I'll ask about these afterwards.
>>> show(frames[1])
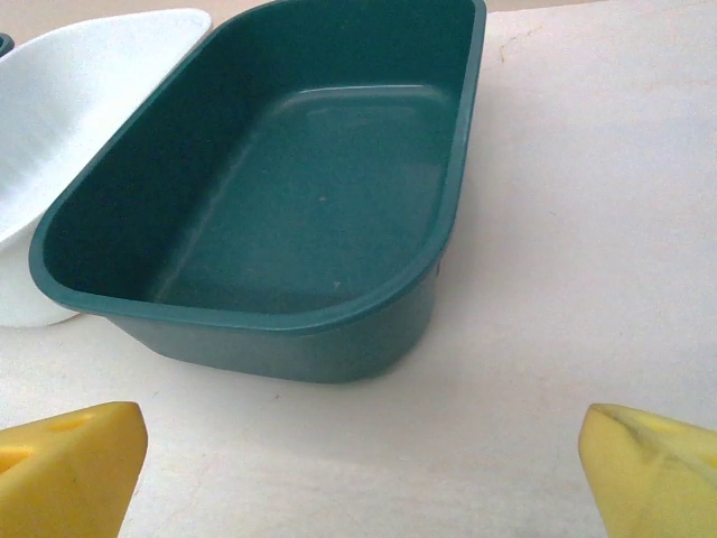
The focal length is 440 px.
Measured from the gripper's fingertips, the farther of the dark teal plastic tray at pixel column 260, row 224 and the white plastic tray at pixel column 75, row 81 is the white plastic tray.
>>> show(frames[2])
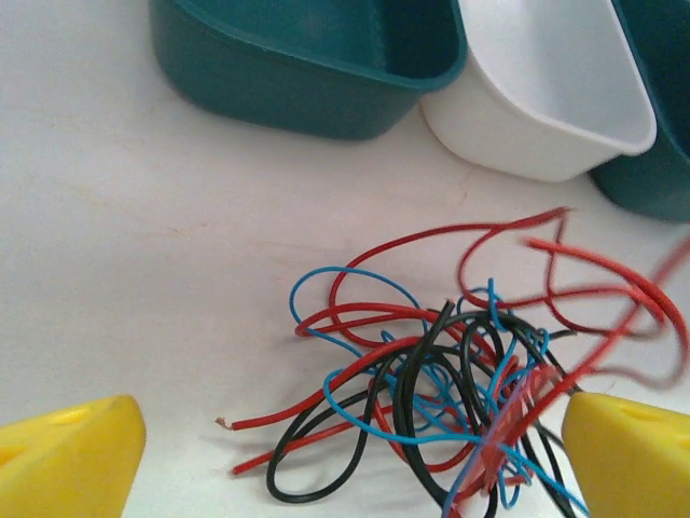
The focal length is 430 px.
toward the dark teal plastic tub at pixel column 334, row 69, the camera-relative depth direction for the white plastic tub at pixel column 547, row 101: closer
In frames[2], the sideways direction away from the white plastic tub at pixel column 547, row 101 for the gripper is left.
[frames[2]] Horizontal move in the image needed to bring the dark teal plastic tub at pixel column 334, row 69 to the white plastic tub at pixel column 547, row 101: right.
